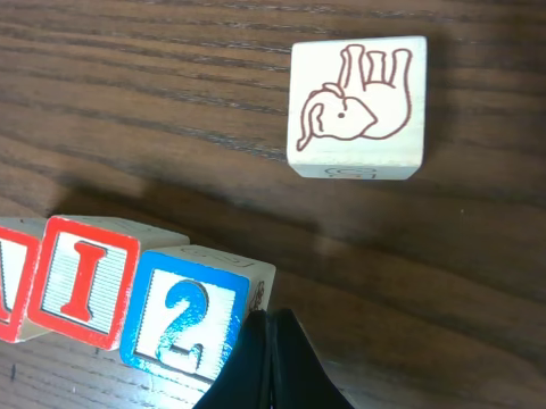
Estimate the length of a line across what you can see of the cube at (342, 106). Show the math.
Actual size: about 3.0 cm
Opposite edges: (289, 105), (424, 108)
Size in the image = sqrt((424 - 289)^2 + (108 - 105)^2) = 135 px
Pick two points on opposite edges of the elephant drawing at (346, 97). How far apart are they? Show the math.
Actual size: about 2.2 cm
Opposite edges: (308, 97), (409, 99)
Size in the image = sqrt((409 - 308)^2 + (99 - 97)^2) = 101 px
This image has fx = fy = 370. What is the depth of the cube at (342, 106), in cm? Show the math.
Distance = focal length * actual size / size in the image = 370 * 3.0 / 135 = 8.2 cm
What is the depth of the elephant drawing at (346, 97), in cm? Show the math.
Distance = focal length * actual size / size in the image = 370 * 2.2 / 101 = 8.1 cm
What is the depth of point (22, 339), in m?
0.106
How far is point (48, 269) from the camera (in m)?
0.102
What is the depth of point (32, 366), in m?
0.133
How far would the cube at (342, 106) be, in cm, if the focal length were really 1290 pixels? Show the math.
Distance = focal length * actual size / size in the image = 1290 * 3.0 / 135 = 28.7 cm
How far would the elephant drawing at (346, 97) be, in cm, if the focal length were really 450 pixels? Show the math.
Distance = focal length * actual size / size in the image = 450 * 2.2 / 101 = 9.8 cm
